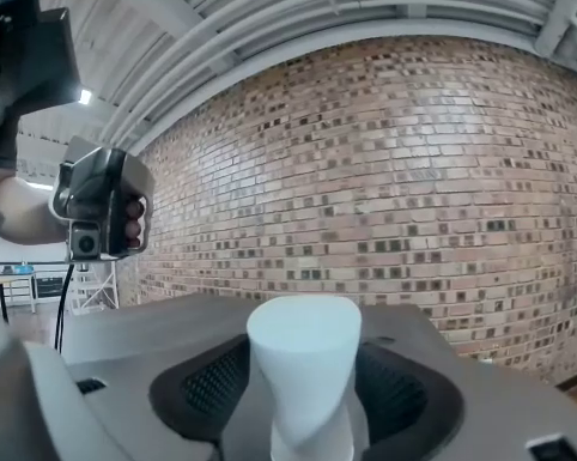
Checking: how far is the surface at (261, 220) from my camera right now?
The camera is 100.1 cm from the surface at (261, 220).

How much distance separates the camera from the surface at (363, 261)?
74.7 cm, roughly.

For this image, determine the depth of the surface at (192, 194).
It's 131.0 cm away.

For the surface at (152, 235) and the surface at (272, 156), whose distance to the camera is larger?
The more distant is the surface at (152, 235).

Looking at this photo, what's the depth of the surface at (255, 220)?
It's 101.9 cm away.

So how far is the surface at (192, 194) from the surface at (261, 220)?
They're about 70.2 cm apart.

